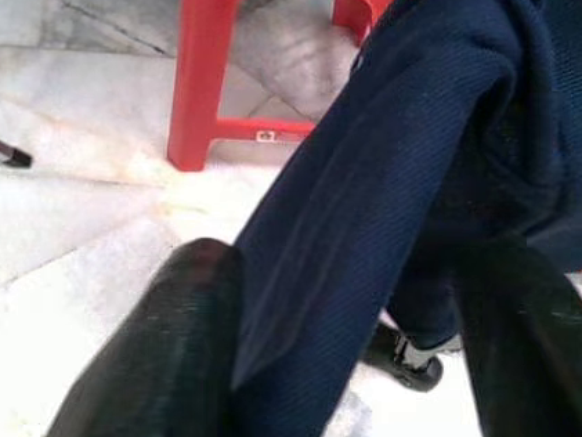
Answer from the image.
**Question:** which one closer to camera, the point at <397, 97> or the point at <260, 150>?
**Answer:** The point at <397, 97>, by the look of it.

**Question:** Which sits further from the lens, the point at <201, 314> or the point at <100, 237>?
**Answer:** The point at <100, 237>.

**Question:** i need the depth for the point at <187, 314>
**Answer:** 7.0 cm.

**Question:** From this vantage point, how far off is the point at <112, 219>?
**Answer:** Its depth is about 80.2 cm.

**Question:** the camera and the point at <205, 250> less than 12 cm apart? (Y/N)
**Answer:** Y

